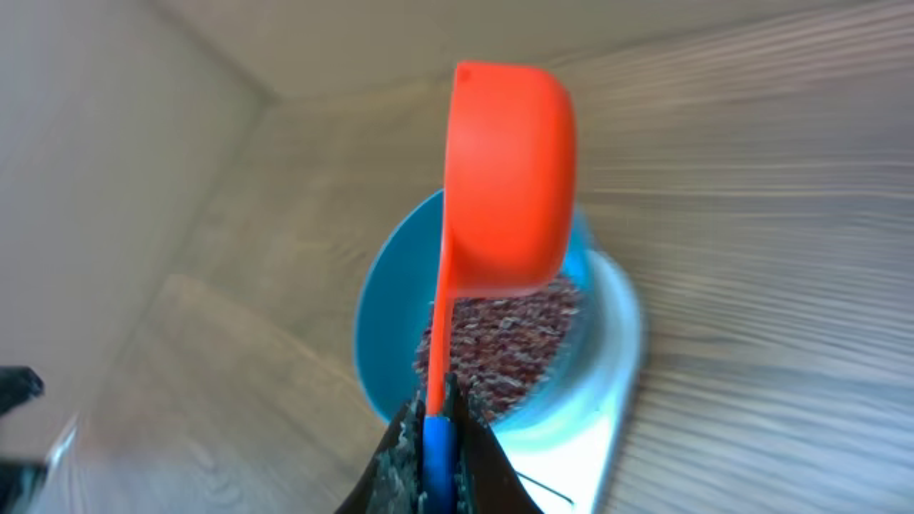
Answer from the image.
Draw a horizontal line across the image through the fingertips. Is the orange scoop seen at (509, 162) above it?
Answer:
Yes
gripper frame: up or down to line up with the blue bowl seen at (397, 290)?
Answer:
Down
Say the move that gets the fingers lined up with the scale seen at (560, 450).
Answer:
Right by 6.4 cm / down by 15.2 cm
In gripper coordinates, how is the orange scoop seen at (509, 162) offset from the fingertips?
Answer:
Right by 1.2 cm / up by 4.8 cm / forward by 2.7 cm
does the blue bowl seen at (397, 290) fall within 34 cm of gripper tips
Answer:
Yes
